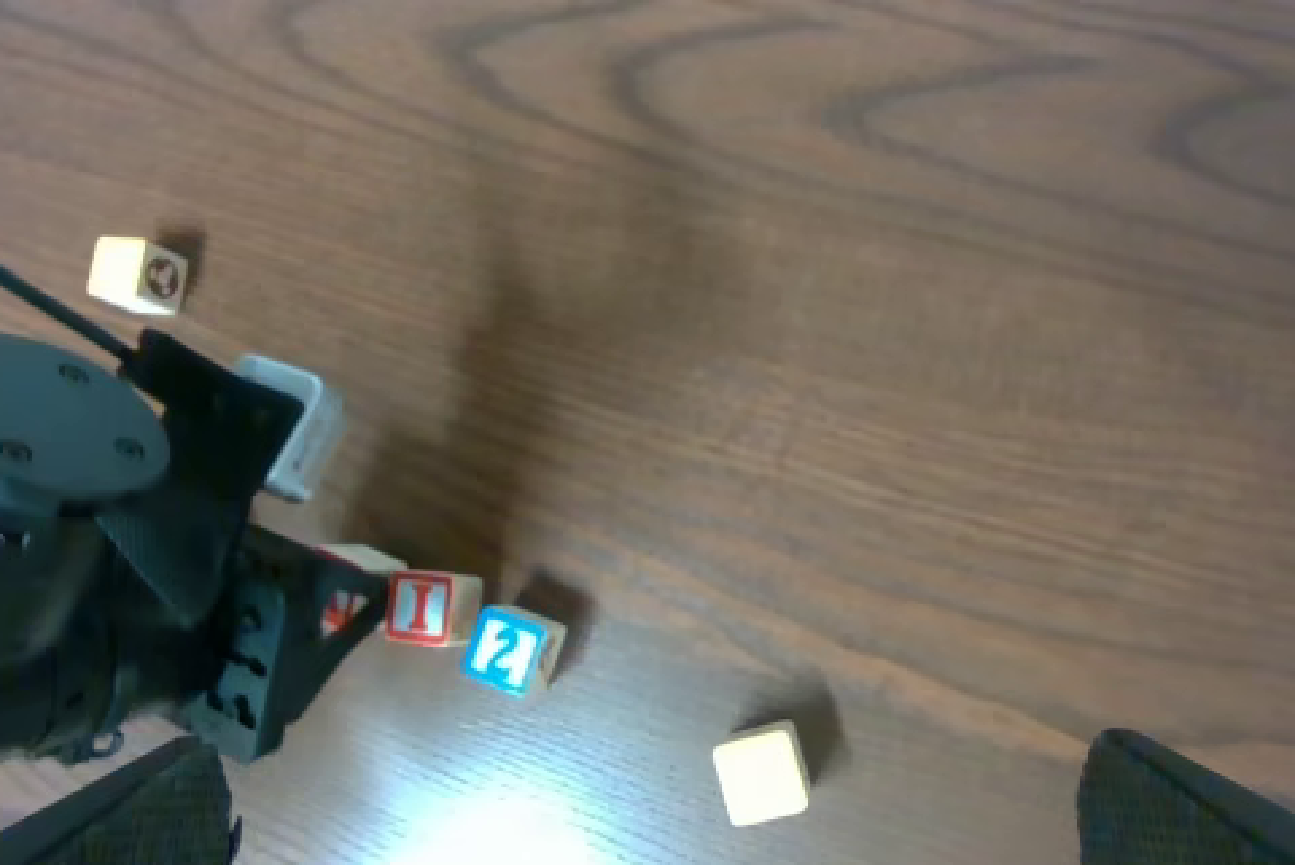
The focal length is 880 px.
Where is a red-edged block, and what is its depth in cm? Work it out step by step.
Location: (437, 596)
Endpoints: (389, 609), (477, 609)
Size in pixels = 477 - 389 = 88 px
Actual size ≈ 3.8 cm
Distance from the camera = focal length * actual size / size in pixels = 880 * 3.8 / 88 = 38.0 cm
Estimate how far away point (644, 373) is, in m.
0.394
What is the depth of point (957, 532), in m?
0.354
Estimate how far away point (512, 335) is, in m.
0.412
